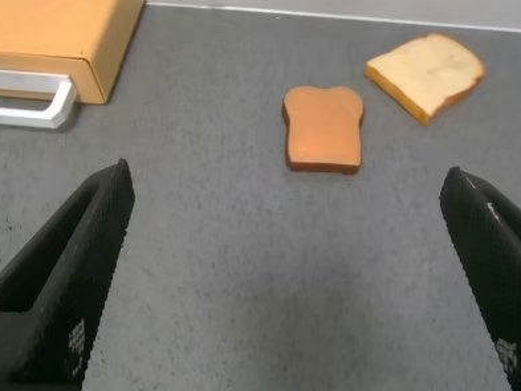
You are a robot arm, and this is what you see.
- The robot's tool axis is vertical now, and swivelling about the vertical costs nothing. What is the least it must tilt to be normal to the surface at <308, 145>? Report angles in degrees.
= 2
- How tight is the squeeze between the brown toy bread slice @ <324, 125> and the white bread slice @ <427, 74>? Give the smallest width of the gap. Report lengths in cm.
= 4.6
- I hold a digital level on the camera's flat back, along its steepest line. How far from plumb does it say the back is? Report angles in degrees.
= 59
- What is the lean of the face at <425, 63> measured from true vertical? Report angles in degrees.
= 90
